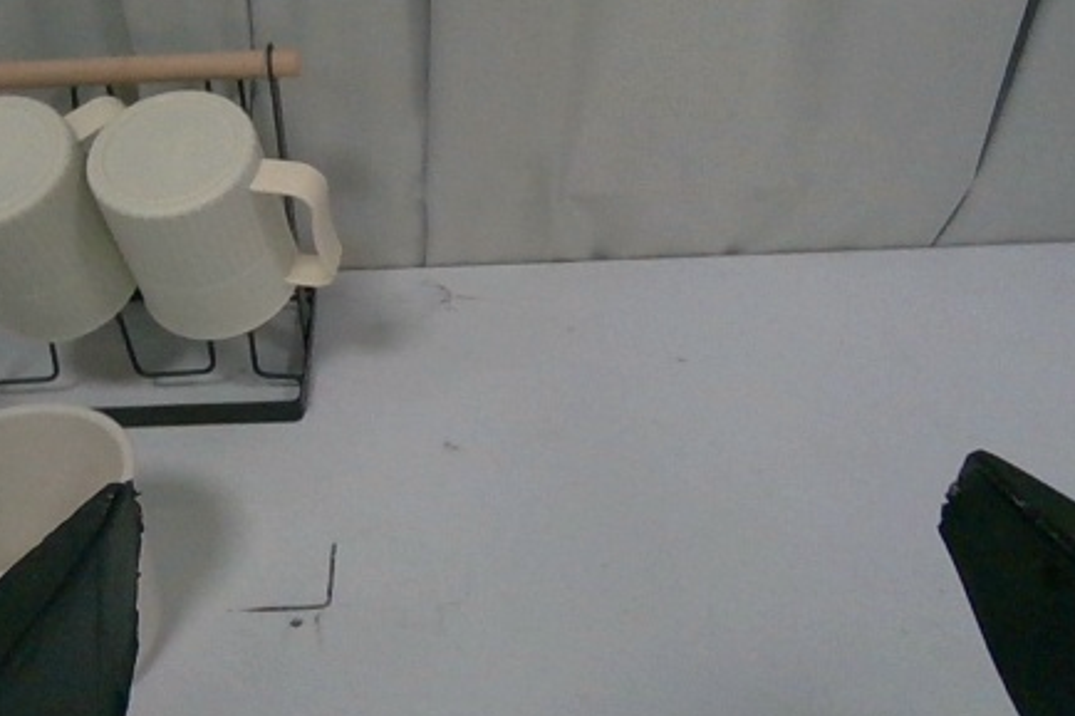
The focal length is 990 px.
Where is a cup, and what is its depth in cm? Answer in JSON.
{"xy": [187, 187], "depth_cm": 41.3}
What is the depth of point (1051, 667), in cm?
8.2
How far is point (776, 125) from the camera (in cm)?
57.7
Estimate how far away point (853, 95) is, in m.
0.564
